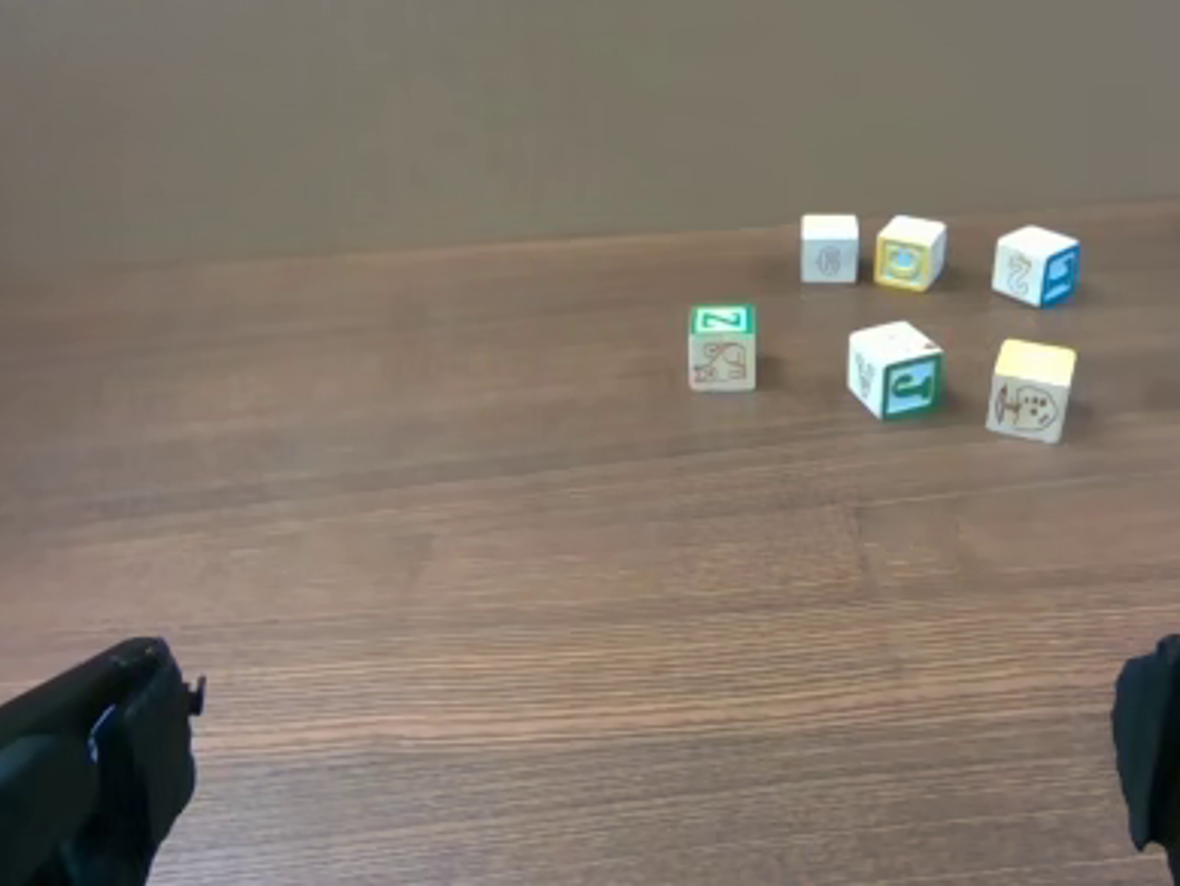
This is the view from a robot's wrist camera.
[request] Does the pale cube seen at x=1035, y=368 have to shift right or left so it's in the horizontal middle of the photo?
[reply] left
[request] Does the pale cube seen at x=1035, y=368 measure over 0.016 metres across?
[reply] Yes.
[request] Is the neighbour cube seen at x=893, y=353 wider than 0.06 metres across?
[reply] No.
